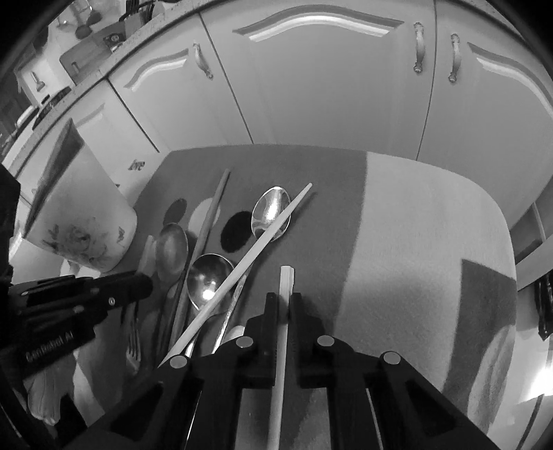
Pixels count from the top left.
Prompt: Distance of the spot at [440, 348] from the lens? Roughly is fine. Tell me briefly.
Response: Roughly 92 millimeters from the viewpoint.

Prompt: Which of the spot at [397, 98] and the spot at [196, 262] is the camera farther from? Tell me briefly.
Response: The spot at [397, 98].

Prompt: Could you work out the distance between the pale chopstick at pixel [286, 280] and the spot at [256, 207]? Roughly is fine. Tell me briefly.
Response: 59 millimeters

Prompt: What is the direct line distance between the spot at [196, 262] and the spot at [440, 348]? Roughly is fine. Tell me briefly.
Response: It's about 171 millimeters.

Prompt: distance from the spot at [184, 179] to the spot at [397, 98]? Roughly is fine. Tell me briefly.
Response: Close to 412 millimeters.

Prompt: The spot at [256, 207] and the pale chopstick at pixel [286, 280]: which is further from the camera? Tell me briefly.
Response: The farther one is the spot at [256, 207].

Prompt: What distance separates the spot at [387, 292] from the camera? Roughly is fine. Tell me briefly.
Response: About 118 millimeters from the camera.

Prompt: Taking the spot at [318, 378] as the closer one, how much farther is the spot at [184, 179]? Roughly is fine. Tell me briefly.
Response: Roughly 151 millimeters farther from the camera.

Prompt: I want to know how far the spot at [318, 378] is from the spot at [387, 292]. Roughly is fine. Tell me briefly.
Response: Looks like 77 millimeters.

